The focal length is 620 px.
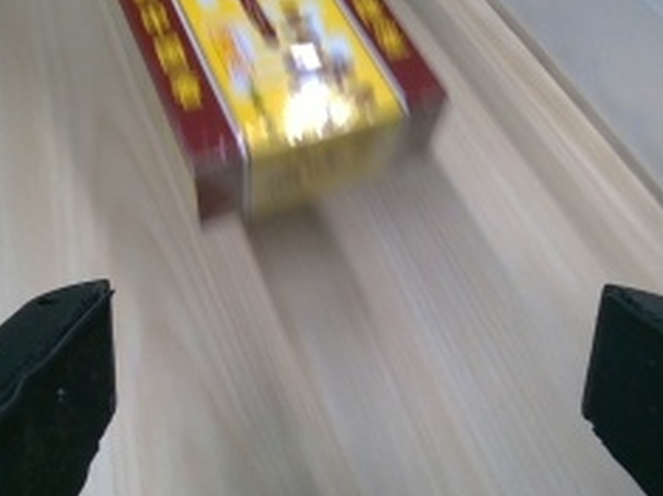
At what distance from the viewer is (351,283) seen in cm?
17.8

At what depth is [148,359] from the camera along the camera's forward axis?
0.163 metres

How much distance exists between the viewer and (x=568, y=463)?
0.152 meters

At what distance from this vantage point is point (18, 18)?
9.50 inches

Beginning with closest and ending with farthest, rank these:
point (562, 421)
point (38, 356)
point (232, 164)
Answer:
point (38, 356) < point (232, 164) < point (562, 421)

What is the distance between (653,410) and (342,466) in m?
0.086

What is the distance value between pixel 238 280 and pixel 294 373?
0.033 m

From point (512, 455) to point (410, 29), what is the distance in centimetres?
16.1

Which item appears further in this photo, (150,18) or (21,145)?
(21,145)

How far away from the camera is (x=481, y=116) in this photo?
215mm

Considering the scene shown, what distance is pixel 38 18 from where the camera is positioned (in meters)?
0.241

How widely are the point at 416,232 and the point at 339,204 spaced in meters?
0.025

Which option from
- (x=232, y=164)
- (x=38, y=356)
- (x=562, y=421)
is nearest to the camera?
(x=38, y=356)

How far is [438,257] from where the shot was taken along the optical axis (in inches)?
7.23

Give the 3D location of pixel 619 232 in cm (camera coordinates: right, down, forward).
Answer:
(8.6, -0.5, 19.1)

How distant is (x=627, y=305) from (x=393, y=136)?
2.71 inches

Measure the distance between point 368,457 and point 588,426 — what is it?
5.6cm

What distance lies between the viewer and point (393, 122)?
13.3 cm

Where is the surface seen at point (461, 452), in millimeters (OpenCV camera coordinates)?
(32, 51, 153)

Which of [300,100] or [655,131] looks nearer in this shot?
[300,100]

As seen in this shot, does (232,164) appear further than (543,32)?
No

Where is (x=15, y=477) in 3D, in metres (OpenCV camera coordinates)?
(-0.034, 0.024, 0.062)

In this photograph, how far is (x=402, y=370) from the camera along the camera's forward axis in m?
0.164
